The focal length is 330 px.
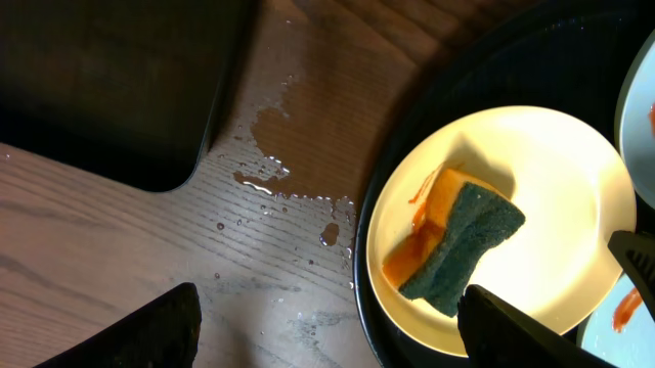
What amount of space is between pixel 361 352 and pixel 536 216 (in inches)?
6.80

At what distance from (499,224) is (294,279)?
0.150m

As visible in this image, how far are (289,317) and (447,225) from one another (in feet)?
0.473

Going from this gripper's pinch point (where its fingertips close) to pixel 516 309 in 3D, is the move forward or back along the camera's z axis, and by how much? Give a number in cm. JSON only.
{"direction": "back", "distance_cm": 1.8}

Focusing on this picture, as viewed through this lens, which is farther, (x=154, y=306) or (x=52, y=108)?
(x=52, y=108)

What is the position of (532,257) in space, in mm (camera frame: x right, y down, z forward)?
(151, 54, 247)

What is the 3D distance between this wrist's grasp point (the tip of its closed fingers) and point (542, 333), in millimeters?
53

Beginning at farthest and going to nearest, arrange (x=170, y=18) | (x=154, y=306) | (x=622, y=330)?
(x=622, y=330) → (x=170, y=18) → (x=154, y=306)

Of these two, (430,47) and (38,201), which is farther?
(38,201)

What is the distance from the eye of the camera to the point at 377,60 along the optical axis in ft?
0.706

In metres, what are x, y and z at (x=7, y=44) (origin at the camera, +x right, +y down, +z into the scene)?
(-0.201, -0.087, 0.205)

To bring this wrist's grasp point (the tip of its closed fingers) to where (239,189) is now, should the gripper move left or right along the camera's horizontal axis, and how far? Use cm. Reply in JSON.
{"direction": "left", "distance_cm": 6.3}

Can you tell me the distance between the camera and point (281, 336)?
268 mm

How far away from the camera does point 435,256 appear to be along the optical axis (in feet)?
0.689

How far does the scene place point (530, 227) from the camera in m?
0.242

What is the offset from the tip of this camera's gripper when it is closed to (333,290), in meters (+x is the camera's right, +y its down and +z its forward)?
(0.003, 0.049, 0.163)

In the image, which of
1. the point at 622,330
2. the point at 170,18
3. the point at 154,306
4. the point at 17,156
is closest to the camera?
the point at 154,306

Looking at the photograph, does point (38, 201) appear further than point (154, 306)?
Yes

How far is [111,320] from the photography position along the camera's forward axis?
26.0 cm

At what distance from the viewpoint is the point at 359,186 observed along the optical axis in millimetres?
237

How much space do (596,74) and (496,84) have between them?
0.214ft

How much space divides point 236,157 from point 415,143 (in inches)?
4.74

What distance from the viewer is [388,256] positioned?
9.51 inches

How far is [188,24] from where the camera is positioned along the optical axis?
205 mm

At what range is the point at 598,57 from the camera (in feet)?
0.694

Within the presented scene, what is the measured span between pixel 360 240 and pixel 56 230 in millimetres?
221

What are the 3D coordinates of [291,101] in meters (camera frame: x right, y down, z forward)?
(-0.026, -0.055, 0.220)
